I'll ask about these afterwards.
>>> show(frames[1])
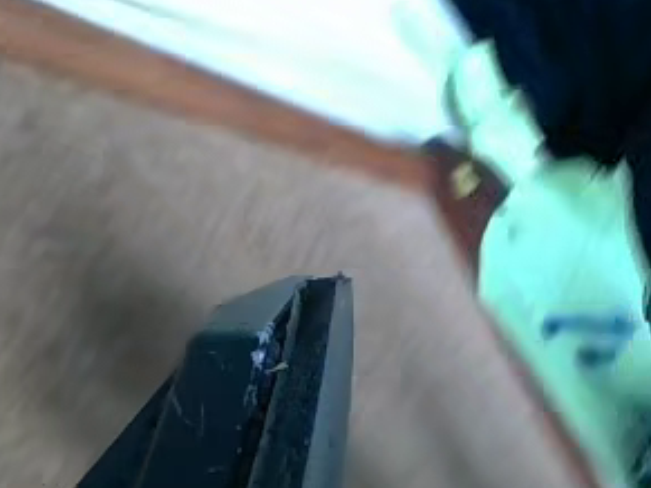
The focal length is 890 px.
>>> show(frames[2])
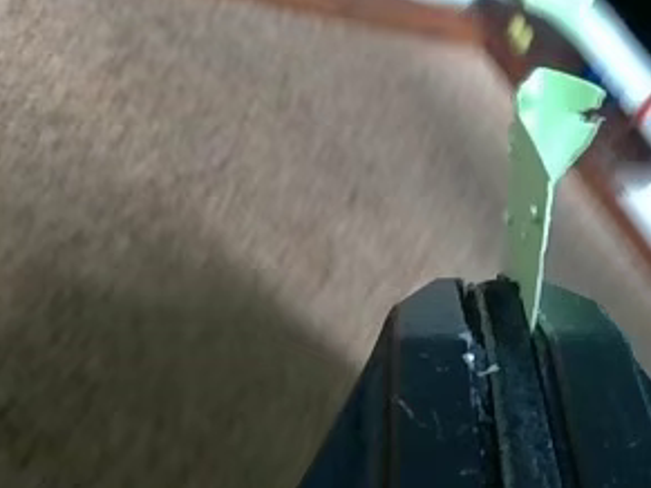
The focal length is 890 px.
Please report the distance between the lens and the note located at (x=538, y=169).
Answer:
about 0.084 m
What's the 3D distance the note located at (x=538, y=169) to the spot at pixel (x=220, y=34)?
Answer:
about 0.129 m
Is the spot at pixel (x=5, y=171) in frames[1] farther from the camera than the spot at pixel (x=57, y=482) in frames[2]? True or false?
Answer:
true
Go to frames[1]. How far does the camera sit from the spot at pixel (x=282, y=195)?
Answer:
about 0.249 m
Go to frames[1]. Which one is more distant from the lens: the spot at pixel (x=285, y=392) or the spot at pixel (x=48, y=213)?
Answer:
the spot at pixel (x=48, y=213)
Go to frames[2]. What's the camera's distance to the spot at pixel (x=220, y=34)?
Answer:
about 0.198 m
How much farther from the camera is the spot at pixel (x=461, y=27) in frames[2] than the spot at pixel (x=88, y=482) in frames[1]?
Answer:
0.259 m
